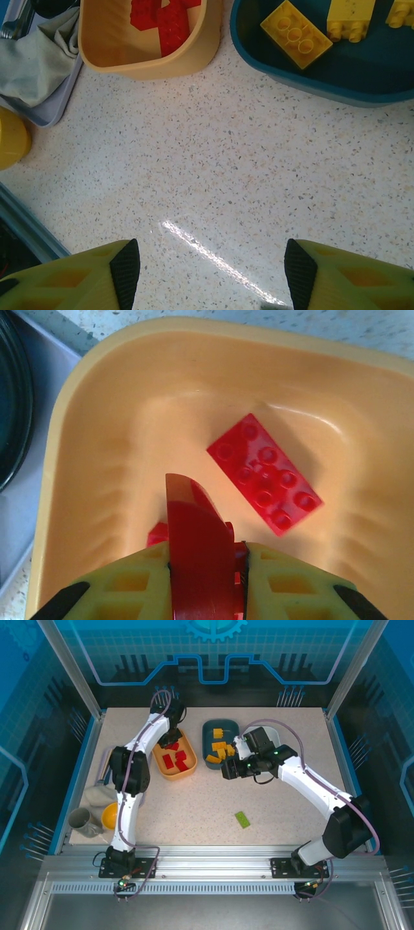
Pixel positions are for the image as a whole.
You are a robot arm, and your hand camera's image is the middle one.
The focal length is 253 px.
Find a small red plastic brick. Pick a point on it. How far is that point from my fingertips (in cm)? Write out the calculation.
Where the fingertips would meet: pixel (210, 557), depth ≈ 9.3 cm
Small red plastic brick: pixel (197, 536), depth ≈ 7.3 cm
Ahead = object depth − fingertip depth = 7.3 − 9.3 = -2.0 cm
Right of the fingertips ≈ -0.4 cm
Down from the fingertips ≈ -1.3 cm
Distance = √(ahead² + right² + down²) = √((-2.0)² + (-0.4)² + (-1.3)²) = 2.4 cm
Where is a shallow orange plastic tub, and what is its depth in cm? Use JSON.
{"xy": [84, 439], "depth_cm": 11.0}
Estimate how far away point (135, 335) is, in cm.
9.0
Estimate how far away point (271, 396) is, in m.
0.144
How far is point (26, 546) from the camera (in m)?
0.170
